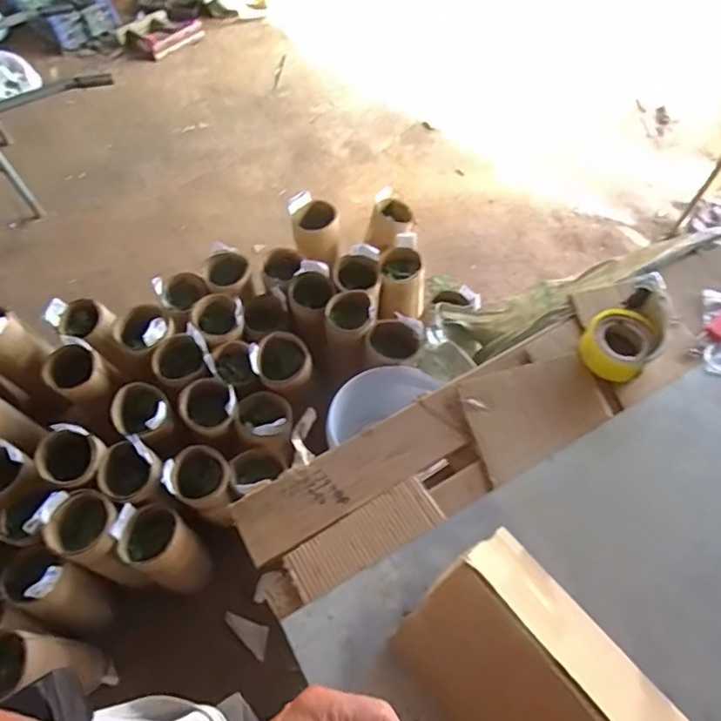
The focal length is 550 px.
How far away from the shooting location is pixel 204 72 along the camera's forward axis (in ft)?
7.84

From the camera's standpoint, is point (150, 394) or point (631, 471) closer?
point (631, 471)

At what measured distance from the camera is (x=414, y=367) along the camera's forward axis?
128.1 cm

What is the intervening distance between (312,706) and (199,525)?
41.39 inches

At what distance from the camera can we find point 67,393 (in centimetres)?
125.0

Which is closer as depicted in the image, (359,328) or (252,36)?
(359,328)

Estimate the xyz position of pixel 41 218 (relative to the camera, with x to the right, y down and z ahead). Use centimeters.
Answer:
(-120.5, -53.7, 206.2)

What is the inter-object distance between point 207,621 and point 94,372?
0.66 metres

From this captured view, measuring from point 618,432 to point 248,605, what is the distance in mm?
1007

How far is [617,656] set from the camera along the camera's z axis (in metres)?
0.58

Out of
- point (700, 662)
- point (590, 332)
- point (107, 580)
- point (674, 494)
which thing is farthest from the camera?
point (107, 580)

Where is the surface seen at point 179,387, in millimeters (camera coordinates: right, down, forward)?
(-425, 64, 1284)

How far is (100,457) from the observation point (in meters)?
1.17

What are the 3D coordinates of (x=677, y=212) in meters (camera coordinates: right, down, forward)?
(1.122, -0.523, 1.936)

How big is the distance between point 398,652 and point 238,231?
159.9cm

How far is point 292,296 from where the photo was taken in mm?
1400

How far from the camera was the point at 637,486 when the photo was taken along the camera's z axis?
2.389 feet

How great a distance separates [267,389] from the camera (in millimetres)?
1284

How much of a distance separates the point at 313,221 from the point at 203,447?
2.162ft

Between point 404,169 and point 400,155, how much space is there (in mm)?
76

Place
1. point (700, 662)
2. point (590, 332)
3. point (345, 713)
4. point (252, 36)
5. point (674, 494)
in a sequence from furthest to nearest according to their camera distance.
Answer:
point (252, 36) > point (590, 332) > point (674, 494) > point (700, 662) > point (345, 713)

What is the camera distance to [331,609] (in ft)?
2.16
